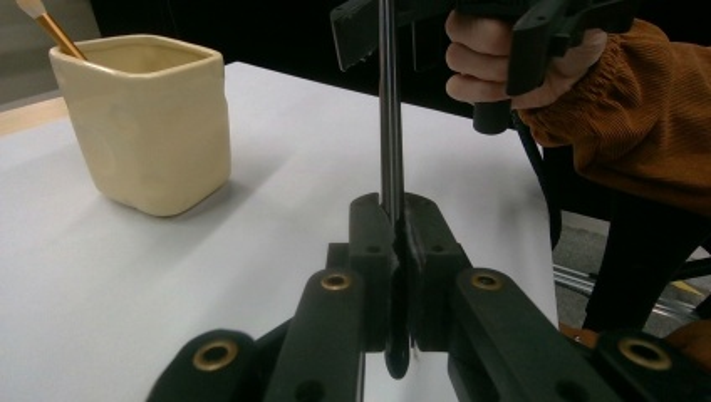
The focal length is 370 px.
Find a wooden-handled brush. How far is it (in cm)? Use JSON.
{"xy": [42, 19], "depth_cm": 21.7}
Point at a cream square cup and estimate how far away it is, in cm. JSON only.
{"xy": [145, 89], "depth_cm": 21.4}
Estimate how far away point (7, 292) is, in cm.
20.7
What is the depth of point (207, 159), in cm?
27.7
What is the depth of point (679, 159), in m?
0.279
